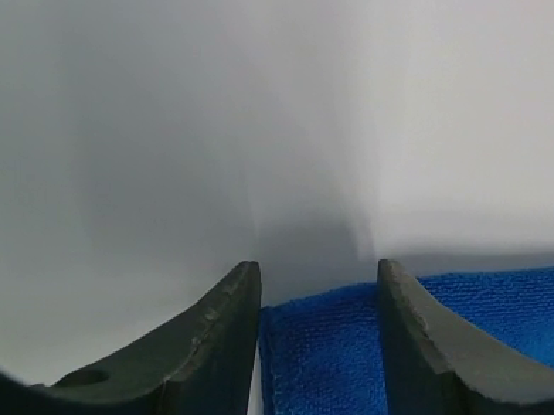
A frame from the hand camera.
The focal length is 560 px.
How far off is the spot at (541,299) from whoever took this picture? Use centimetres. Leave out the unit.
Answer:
16.7
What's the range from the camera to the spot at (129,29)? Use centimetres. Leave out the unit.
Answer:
13.8
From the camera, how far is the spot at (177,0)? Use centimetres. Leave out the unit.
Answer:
13.9
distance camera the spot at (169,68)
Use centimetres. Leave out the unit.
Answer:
14.2
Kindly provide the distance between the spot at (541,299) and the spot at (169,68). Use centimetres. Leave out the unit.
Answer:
12.9
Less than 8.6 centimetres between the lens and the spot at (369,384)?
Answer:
No.
